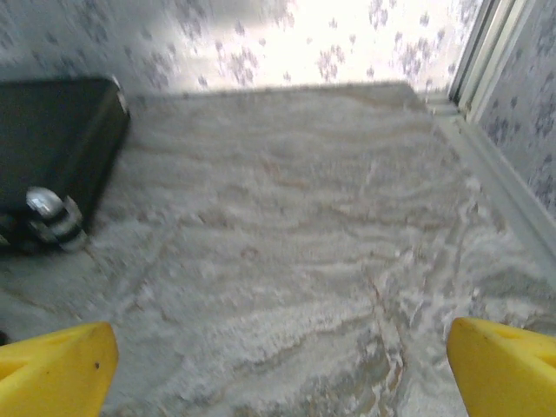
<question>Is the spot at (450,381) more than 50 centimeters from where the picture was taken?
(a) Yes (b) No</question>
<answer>b</answer>
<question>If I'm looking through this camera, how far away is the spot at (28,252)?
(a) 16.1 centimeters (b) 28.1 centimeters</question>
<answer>b</answer>
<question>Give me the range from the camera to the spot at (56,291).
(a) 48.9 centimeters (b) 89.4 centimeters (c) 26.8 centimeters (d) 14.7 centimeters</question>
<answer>c</answer>
